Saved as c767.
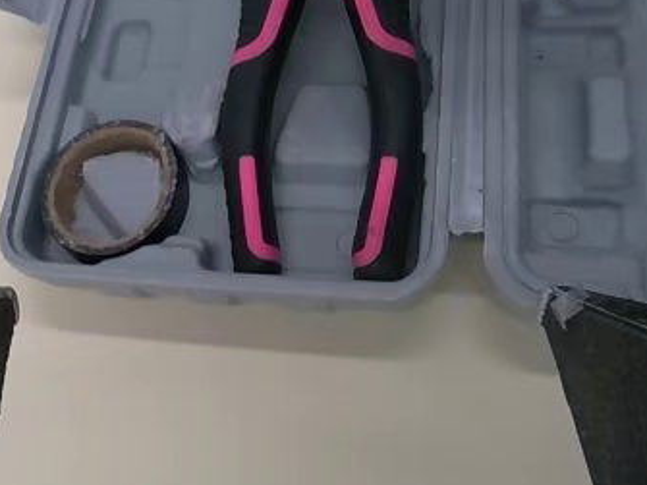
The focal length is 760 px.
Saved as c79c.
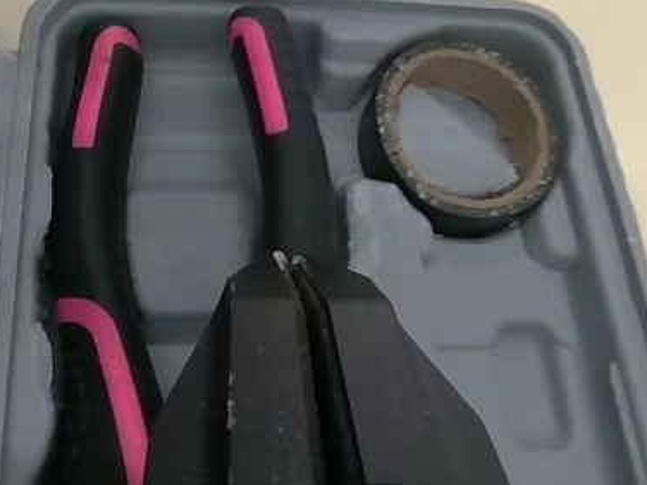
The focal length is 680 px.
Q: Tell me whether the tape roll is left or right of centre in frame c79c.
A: right
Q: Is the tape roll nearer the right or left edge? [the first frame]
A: left
